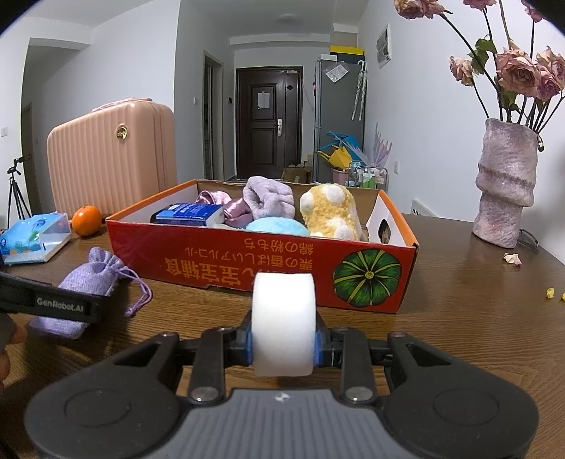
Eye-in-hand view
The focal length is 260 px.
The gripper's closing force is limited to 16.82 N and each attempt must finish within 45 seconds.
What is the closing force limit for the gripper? 16.82 N
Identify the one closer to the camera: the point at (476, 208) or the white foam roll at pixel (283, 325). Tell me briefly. That's the white foam roll at pixel (283, 325).
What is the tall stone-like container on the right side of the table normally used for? It is a vase, normally used for holding flowers.
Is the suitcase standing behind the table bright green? No, the suitcase is a pale pink or peach colour.
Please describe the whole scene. A dark wooden table holds a red box with soft toys and other items in it, with a white cylindrical object standing in front of it. Black gripper parts show along the bottom edge, and a vase of flowers stands on the right. Behind the table are a suitcase, white walls and a dark door.
